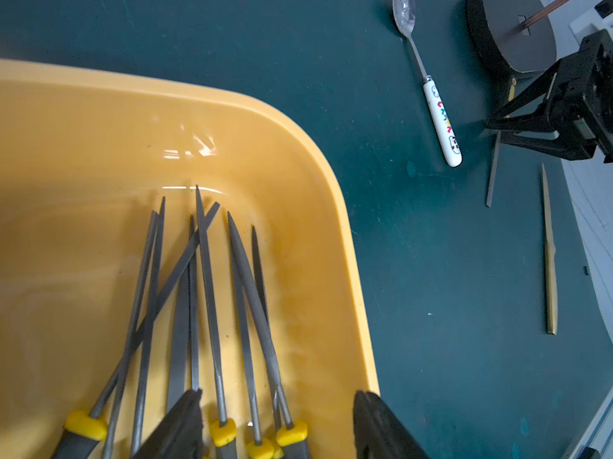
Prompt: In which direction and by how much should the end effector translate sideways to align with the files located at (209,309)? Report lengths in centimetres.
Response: About 3.9 cm to the left, I think.

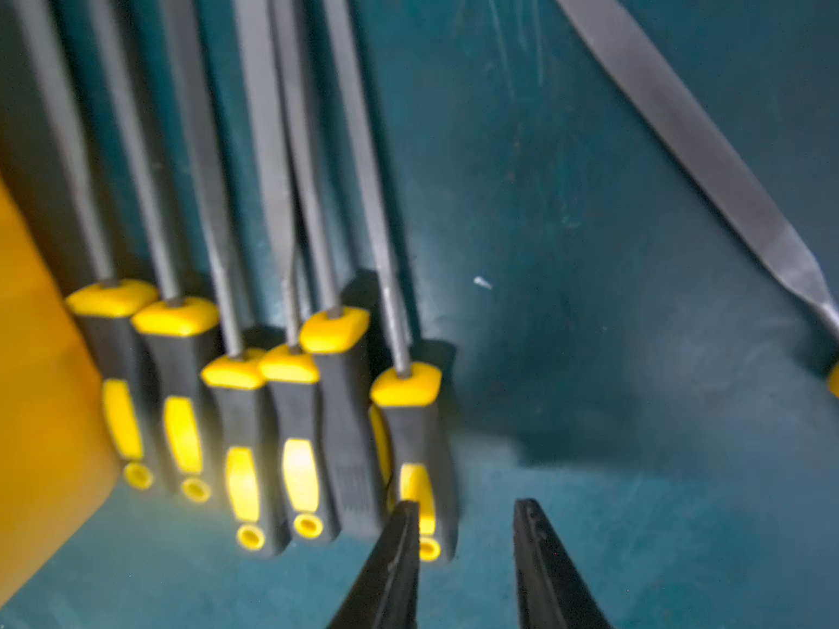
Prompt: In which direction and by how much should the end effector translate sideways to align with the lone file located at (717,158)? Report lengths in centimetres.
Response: About 5.5 cm to the right, I think.

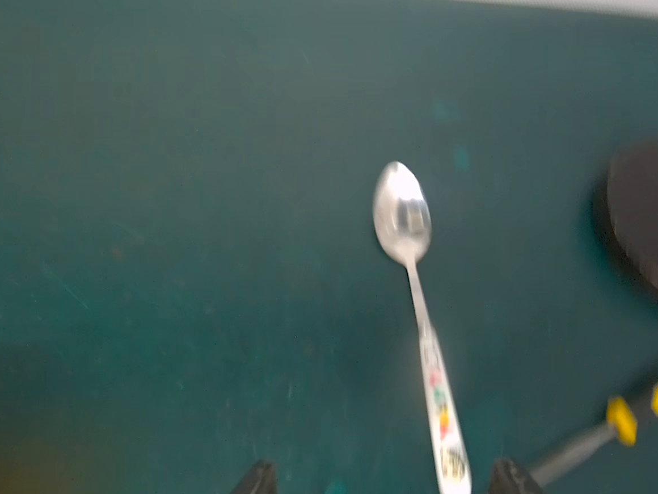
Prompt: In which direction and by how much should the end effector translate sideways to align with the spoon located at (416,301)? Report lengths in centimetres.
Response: About 3.0 cm to the right, I think.

